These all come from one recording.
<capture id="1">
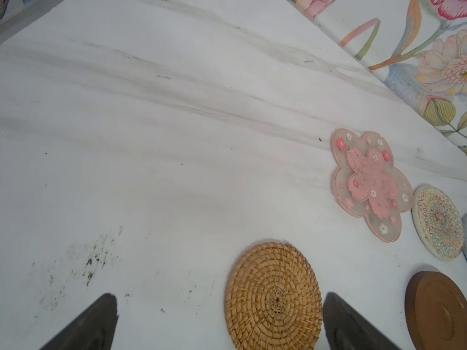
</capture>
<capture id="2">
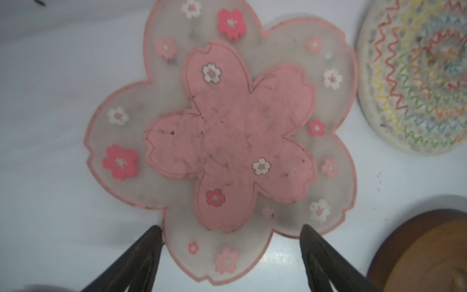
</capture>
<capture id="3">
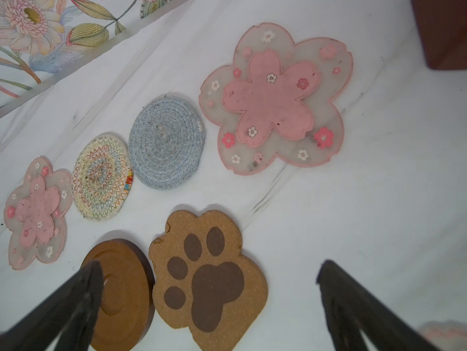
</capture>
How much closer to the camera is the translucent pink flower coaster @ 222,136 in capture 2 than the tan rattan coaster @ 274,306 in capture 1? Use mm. 114
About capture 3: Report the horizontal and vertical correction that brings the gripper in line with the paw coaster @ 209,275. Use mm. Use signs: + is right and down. [+3, +112]
